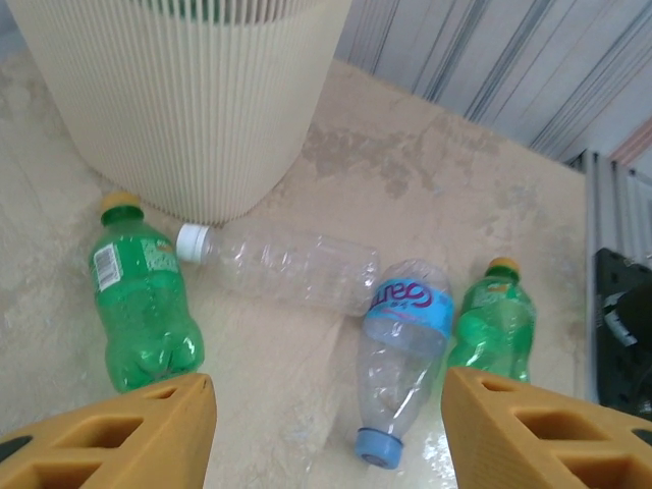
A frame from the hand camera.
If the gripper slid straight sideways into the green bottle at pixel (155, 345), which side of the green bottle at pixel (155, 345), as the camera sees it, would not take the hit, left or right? left
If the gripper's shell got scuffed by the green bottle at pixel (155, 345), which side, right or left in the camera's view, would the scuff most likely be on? left
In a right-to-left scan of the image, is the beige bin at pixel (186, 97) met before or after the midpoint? after
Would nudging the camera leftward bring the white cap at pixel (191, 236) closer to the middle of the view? yes
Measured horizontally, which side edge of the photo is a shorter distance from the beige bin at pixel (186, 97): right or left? left
